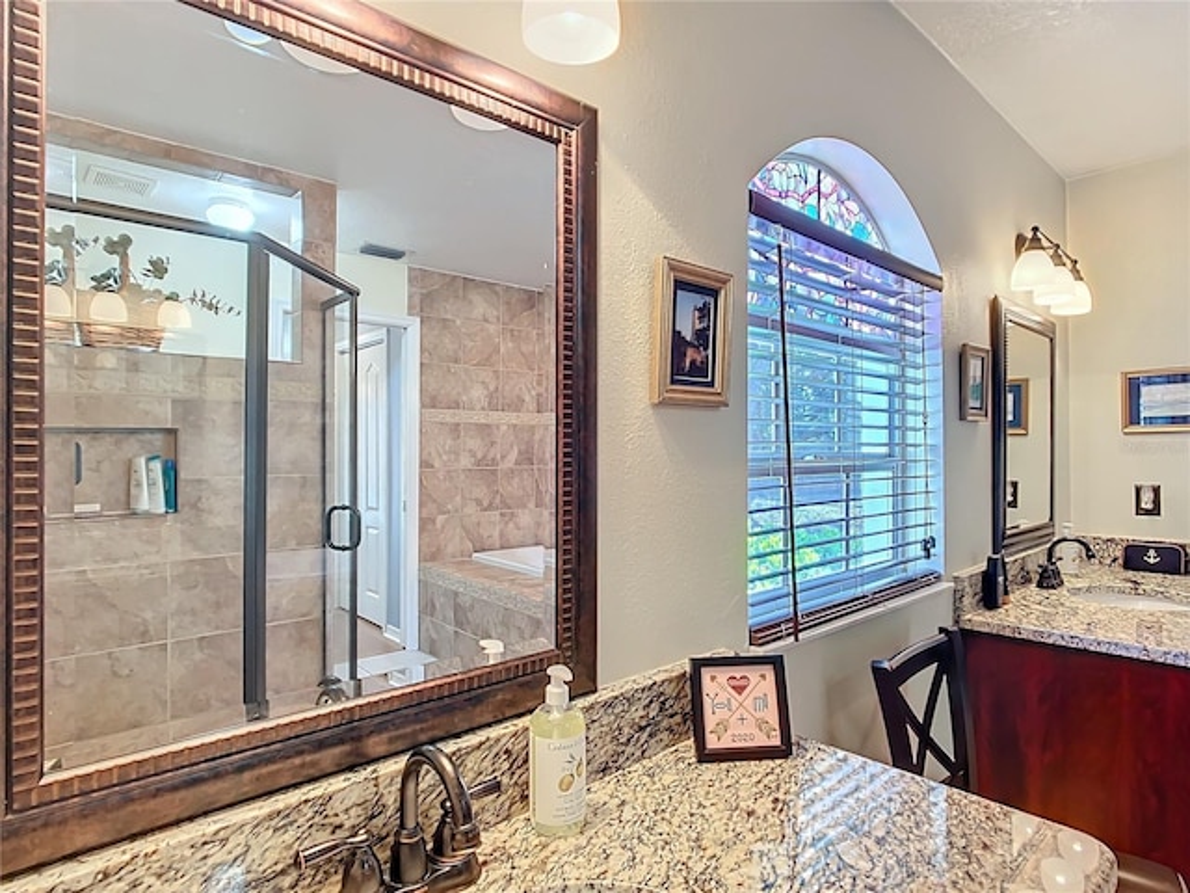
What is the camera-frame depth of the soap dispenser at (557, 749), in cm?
98.5
